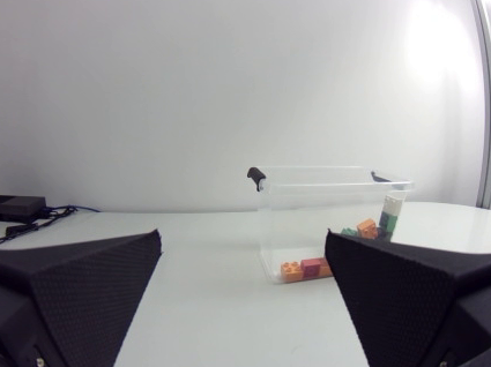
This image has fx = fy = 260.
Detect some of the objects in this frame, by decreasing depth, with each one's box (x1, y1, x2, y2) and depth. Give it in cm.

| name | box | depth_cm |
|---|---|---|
| orange toy brick | [281, 262, 304, 283] | 41.2 |
| orange toy brick | [357, 218, 378, 239] | 41.2 |
| clear plastic bin | [248, 166, 414, 283] | 38.1 |

